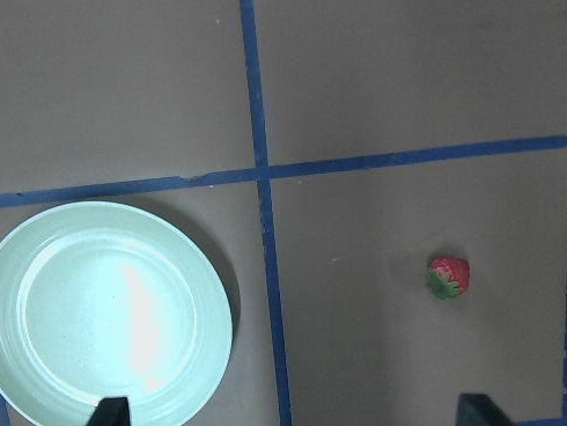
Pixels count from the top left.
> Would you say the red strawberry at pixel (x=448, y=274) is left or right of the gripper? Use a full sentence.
With respect to the fingers, the red strawberry at pixel (x=448, y=274) is located on the right.
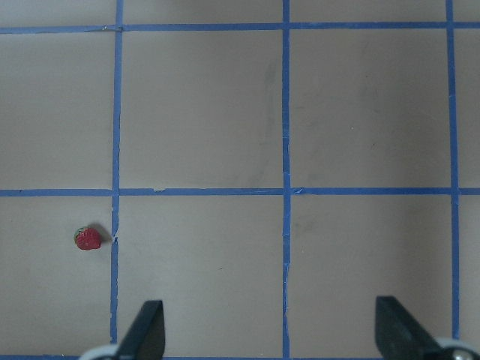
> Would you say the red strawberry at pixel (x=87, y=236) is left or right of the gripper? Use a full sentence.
With respect to the fingers, the red strawberry at pixel (x=87, y=236) is located on the left.
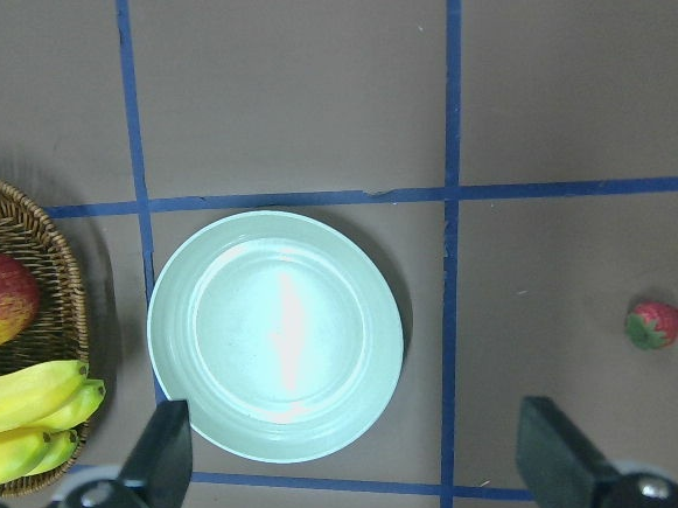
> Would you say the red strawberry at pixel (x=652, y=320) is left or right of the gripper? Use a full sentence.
With respect to the fingers, the red strawberry at pixel (x=652, y=320) is located on the right.
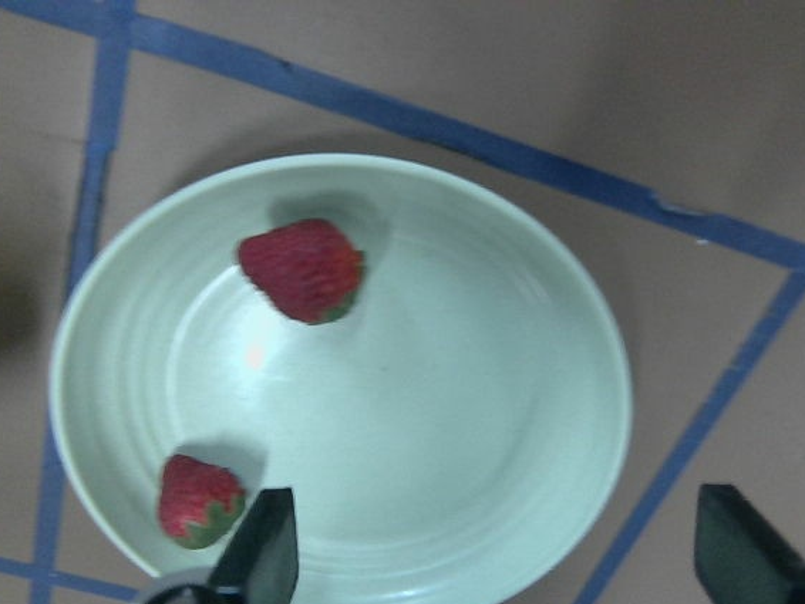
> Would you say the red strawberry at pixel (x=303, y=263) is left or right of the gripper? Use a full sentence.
With respect to the fingers, the red strawberry at pixel (x=303, y=263) is located on the left.
